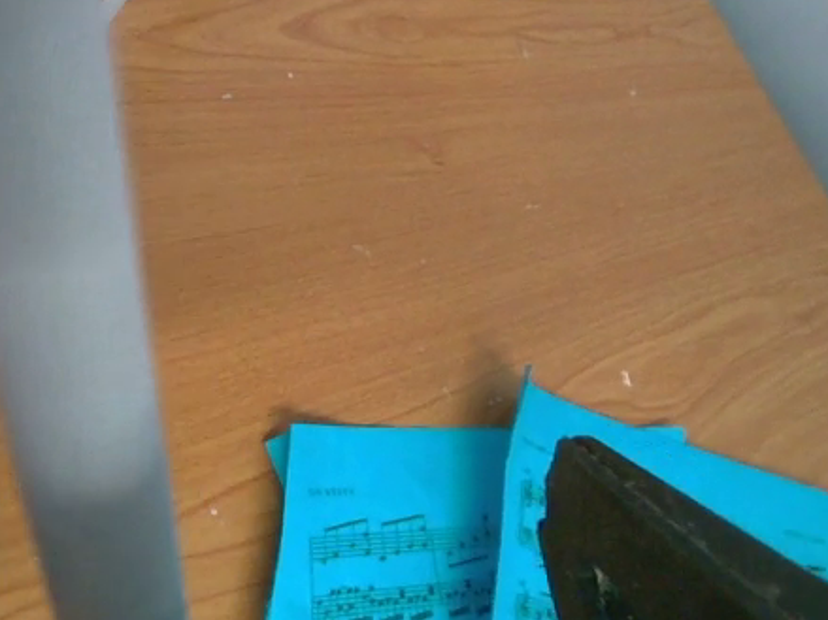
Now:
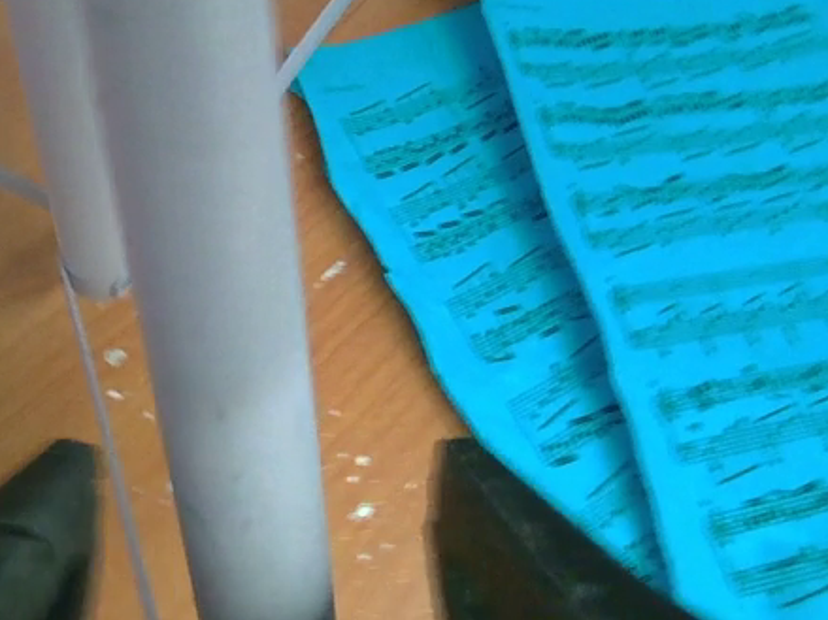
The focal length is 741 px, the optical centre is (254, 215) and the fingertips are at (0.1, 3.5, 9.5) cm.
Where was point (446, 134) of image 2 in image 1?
[414, 592]
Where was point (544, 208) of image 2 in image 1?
out of view
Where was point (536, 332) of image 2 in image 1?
out of view
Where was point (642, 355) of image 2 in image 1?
out of view
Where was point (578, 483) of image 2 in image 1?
out of view
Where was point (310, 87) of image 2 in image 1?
[295, 477]
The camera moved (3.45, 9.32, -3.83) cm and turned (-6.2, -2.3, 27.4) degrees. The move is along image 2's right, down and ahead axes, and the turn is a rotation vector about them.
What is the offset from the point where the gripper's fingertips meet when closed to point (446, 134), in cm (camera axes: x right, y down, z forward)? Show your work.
In image 1: (414, 592)
Lens distortion: small
With the camera's turn undone = (414, 592) rotated by (6.2, 2.3, -27.4) degrees = (571, 386)
Disparity in y = 386 − 134 = 252 px
Pixels from centre = 386 − 215 = 171 px
Depth = (focal length × move down − pixels from centre × move ahead) ÷ disparity = (741 × 9.32 − 171 × (-3.83)) ÷ 252 = (6906.12 − (-654.93)) ÷ 252 = 7561.05 ÷ 252 = 30.0 cm
Right of the camera = (x − centre x) × depth ÷ focal length = (446 − 254) × 30.0 ÷ 741 = 7.8 cm
Down from the camera = (y − centre y) × depth ÷ focal length = (134 − 215) × 30.0 ÷ 741 = -3.3 cm
Offset = (right, down, depth) − fingertips = (7.8, -3.3, 30.0) − (0.1, 3.5, 9.5) = (7.7, -6.8, 20.5) cm
Between the fingers? no
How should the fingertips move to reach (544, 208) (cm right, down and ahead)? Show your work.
In image 1: out of view, so can't triangulate
Estimated depth ≈ 28.6 cm
Right of the camera = (x − centre x) × depth ÷ focal length = (544 − 254) × 28.6 ÷ 741 = 11.2 cm
Down from the camera = (y − centre y) × depth ÷ focal length = (208 − 215) × 28.6 ÷ 741 = -0.3 cm
Offset = (right, down, depth) − fingertips = (11.2, -0.3, 28.6) − (0.1, 3.5, 9.5) = (11.1, -3.8, 19.1) cm
Between the fingers? no
